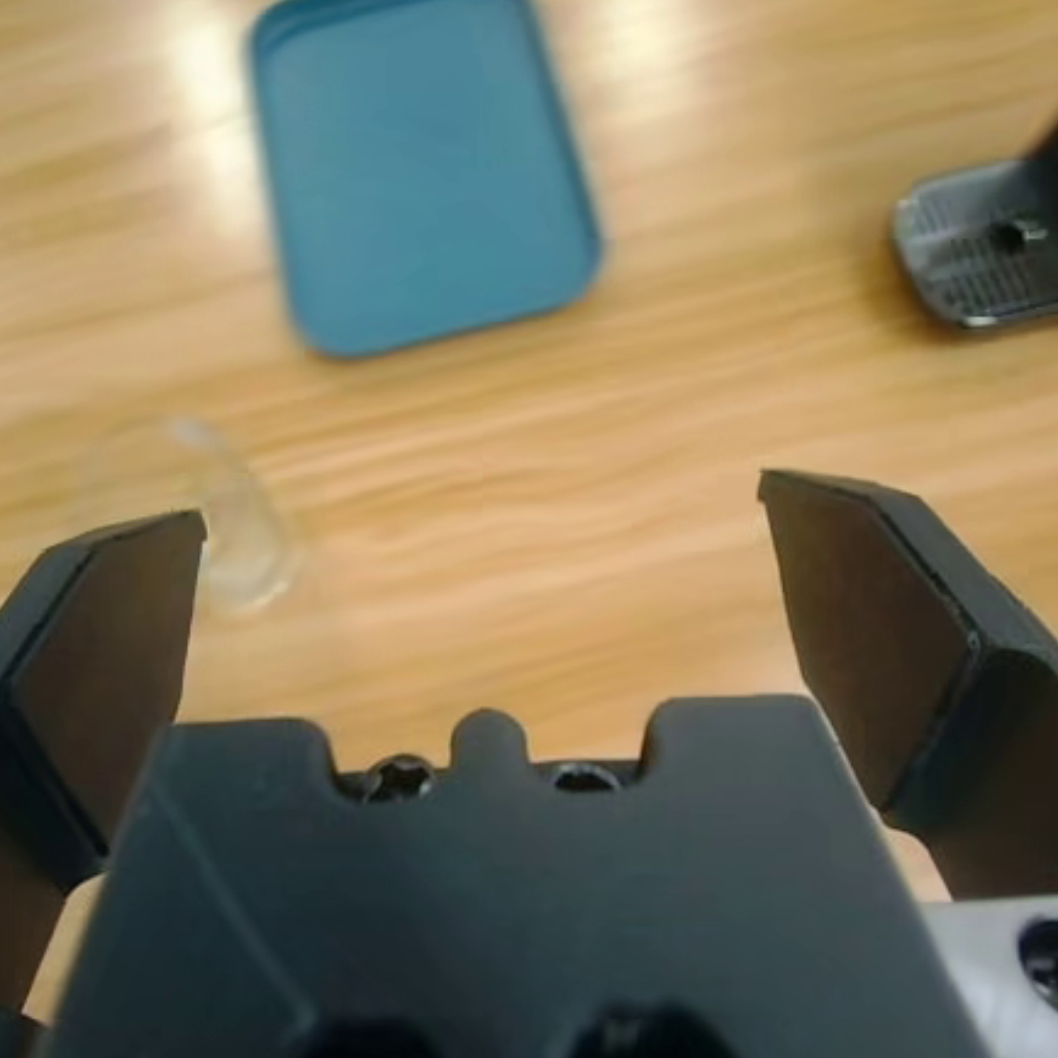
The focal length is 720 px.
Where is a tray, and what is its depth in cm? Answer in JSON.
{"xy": [430, 201], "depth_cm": 40.3}
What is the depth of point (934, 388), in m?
0.359
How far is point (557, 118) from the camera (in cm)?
40.4
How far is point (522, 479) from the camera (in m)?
0.365
